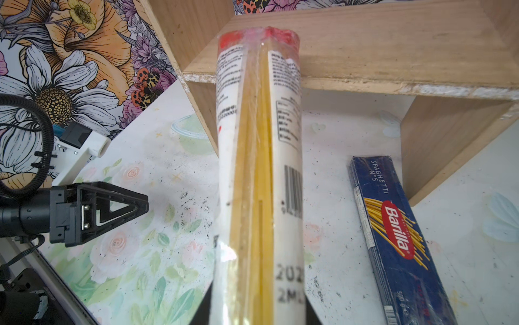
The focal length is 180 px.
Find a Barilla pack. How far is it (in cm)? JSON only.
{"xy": [415, 300], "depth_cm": 22.2}
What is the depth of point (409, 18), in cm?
24.2
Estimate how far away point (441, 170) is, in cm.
24.1
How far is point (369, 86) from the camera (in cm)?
19.5
